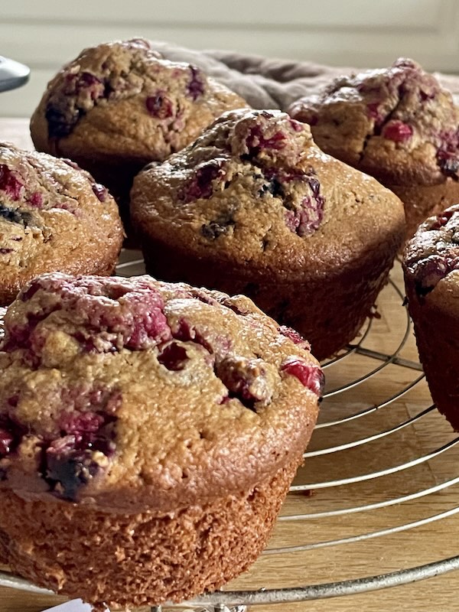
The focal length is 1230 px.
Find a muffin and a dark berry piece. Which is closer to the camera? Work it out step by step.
Muffin: pixel (271, 224), depth ≈ 36.3 cm
Dark berry piece: pixel (69, 467), depth ≈ 27.2 cm
Compare the depths: 27.2 < 36.3
Closer: dark berry piece
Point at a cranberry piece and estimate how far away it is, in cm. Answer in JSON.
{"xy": [307, 211], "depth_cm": 36.7}
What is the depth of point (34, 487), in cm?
27.4
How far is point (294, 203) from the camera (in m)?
0.367
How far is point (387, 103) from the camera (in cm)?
42.3
